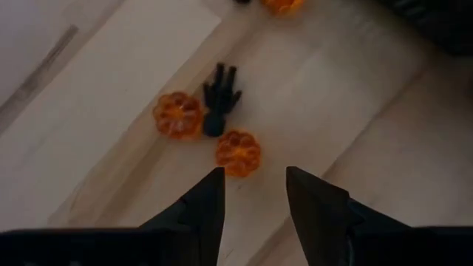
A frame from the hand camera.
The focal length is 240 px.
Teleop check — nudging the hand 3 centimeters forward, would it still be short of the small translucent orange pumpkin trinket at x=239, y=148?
No
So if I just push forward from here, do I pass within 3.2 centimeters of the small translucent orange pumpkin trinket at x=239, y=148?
Yes
